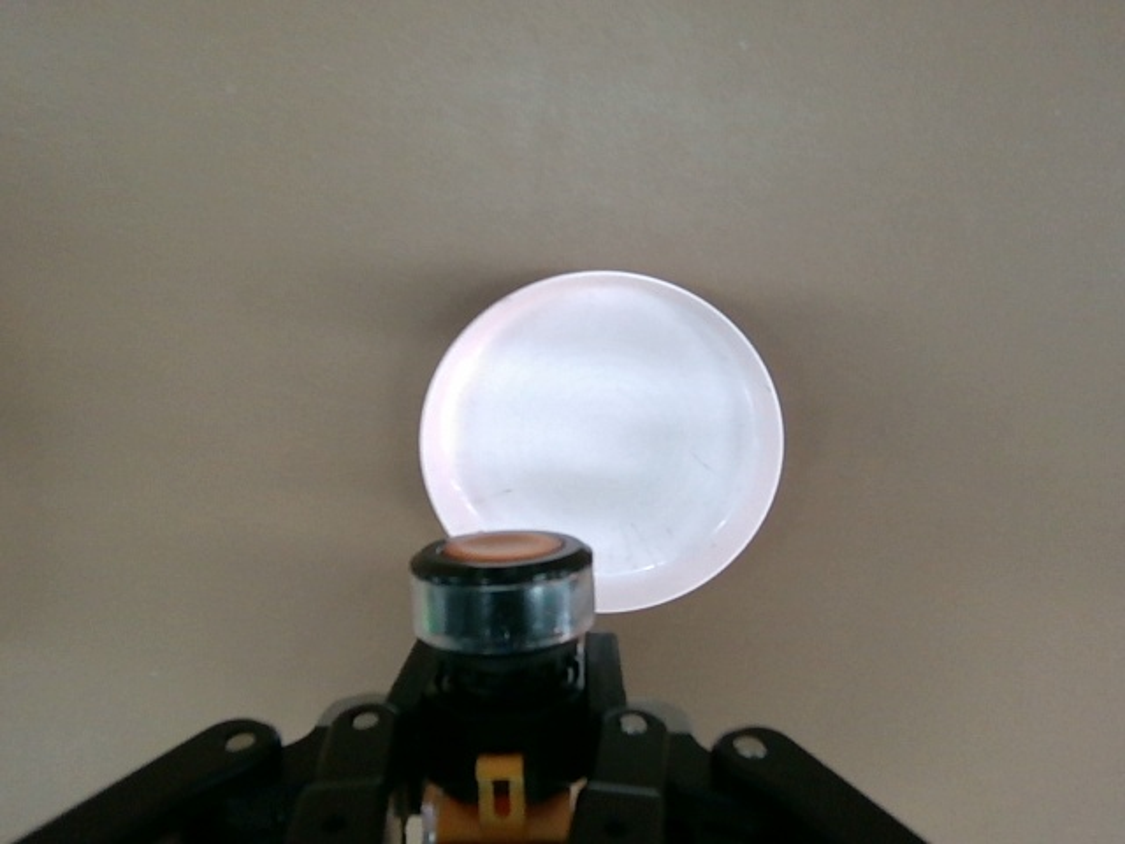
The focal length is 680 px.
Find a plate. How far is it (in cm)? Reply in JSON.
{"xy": [603, 412], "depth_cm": 35.7}
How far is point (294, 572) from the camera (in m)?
0.40
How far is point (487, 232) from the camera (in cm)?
33.7
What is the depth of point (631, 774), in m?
0.10
